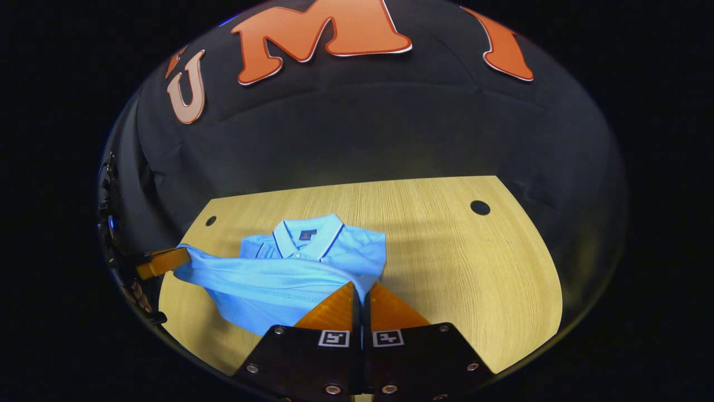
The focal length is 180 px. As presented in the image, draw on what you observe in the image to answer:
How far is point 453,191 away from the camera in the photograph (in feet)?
1.338

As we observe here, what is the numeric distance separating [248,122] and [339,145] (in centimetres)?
23.7

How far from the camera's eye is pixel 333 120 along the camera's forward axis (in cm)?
33.3

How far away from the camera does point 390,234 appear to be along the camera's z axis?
342mm

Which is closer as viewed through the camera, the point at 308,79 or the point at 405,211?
the point at 308,79

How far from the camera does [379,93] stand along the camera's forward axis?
0.904ft

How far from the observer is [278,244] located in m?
0.349

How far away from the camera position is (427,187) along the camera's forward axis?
43.4cm

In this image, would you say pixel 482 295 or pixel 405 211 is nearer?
pixel 482 295

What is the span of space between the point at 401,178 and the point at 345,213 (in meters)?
0.187

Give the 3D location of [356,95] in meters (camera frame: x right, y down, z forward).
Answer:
(-0.002, -0.238, 0.282)

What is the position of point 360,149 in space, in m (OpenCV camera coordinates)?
(0.005, -0.146, 0.393)

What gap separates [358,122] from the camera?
1.096 feet

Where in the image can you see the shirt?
(279, 279)

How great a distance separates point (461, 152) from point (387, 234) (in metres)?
0.290

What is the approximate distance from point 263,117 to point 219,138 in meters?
0.173

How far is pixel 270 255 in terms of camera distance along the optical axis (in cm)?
32.8

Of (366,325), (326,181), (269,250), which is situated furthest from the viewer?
(326,181)
